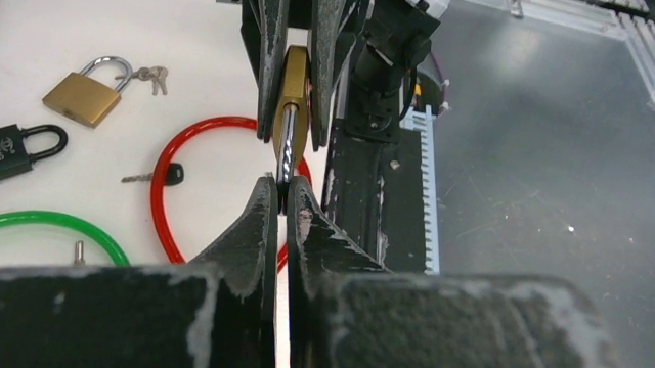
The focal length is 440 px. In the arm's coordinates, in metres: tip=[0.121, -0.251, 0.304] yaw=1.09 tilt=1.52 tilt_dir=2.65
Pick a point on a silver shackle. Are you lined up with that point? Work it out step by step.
Silver shackle: pixel (286, 149)
Going straight down, the gripper lands at: (284, 183)
Offset right in the picture ≈ -0.001 m
Offset up in the picture ≈ 0.007 m
Picture right, in the arm's axes = (cos(yaw), sin(yaw)) = (cos(1.09), sin(1.09)) = (0.462, 0.887)
Picture up, in the arm's axes = (-sin(yaw), cos(yaw)) = (-0.887, 0.462)
Move = offset right * picture right + offset up * picture up = -0.001 * (0.462, 0.887) + 0.007 * (-0.887, 0.462) = (-0.007, 0.002) m
New position = tip + move = (0.121, -0.251) + (-0.007, 0.002) = (0.114, -0.249) m
Length of the move = sqrt((-0.007)^2 + 0.002^2) = 0.007 m
Lined up (within 0.02 m)? 0.007 < 0.02, so yes
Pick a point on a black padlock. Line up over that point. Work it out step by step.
Black padlock: pixel (2, 154)
Going straight down, the gripper lands at: (284, 183)
Offset right in the picture ≈ -0.238 m
Offset up in the picture ≈ 0.162 m
Picture right, in the arm's axes = (cos(yaw), sin(yaw)) = (cos(1.09), sin(1.09)) = (0.462, 0.887)
Picture up, in the arm's axes = (-sin(yaw), cos(yaw)) = (-0.887, 0.462)
Move = offset right * picture right + offset up * picture up = -0.238 * (0.462, 0.887) + 0.162 * (-0.887, 0.462) = (-0.254, -0.136) m
New position = tip + move = (0.121, -0.251) + (-0.254, -0.136) = (-0.133, -0.387) m
Length of the move = sqrt((-0.254)^2 + (-0.136)^2) = 0.288 m
Already lined up (within 0.02 m)? 0.288 >= 0.02, so no
